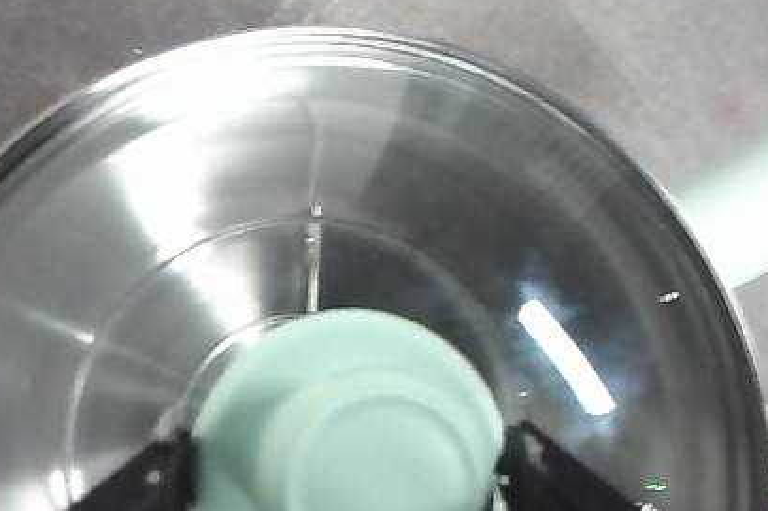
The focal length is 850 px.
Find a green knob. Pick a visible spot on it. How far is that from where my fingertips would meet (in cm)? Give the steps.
Where the fingertips would meet: pixel (358, 453), depth ≈ 12.3 cm
Green knob: pixel (357, 474), depth ≈ 10.6 cm
Forward = object depth − fingertip depth = 10.6 − 12.3 = -1.7 cm
Right of the fingertips ≈ 0.0 cm
Down from the fingertips ≈ -0.1 cm
Total distance = √(forward² + right² + down²) = √((-1.7)² + 0.0² + (-0.1)²) = 1.7 cm
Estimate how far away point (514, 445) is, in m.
0.116
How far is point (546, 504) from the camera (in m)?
0.101
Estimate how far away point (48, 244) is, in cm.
15.6
